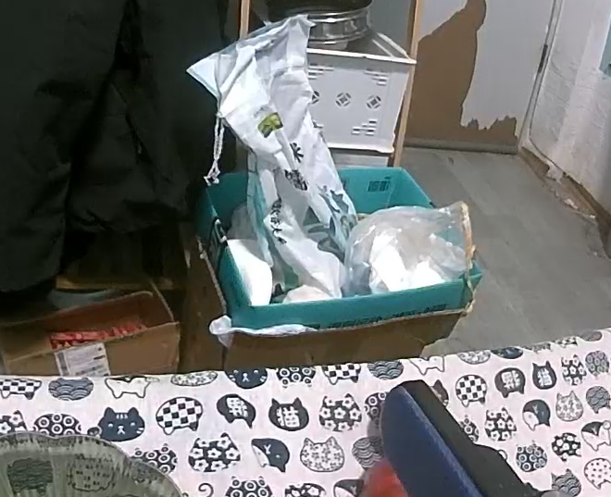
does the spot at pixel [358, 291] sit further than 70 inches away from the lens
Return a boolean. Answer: False
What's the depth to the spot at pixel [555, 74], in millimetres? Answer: About 1883 millimetres
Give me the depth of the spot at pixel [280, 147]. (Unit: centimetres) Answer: About 65.4 centimetres
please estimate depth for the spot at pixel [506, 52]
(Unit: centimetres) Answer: About 185.7 centimetres
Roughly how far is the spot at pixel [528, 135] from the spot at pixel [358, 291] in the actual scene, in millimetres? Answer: About 1616 millimetres
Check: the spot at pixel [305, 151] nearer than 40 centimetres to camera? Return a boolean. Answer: False
